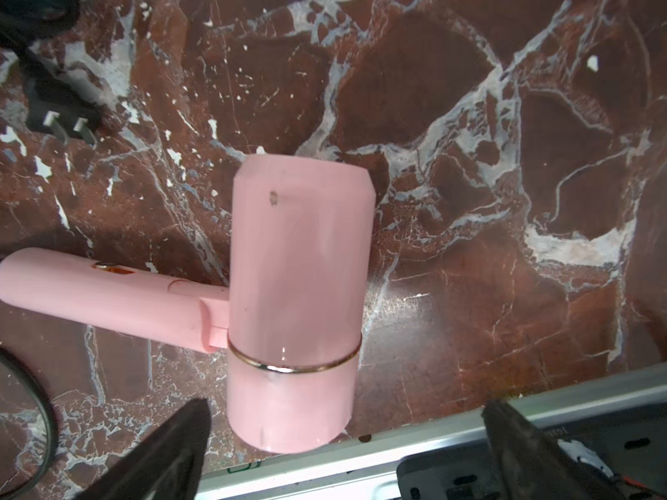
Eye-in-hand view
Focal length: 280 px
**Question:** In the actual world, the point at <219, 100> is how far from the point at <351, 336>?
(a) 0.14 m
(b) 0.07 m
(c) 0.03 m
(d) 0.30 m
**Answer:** (a)

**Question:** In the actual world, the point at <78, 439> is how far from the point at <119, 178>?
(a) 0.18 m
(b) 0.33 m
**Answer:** (a)

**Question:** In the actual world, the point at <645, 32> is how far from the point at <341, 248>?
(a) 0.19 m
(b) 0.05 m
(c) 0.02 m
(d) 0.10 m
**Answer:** (a)

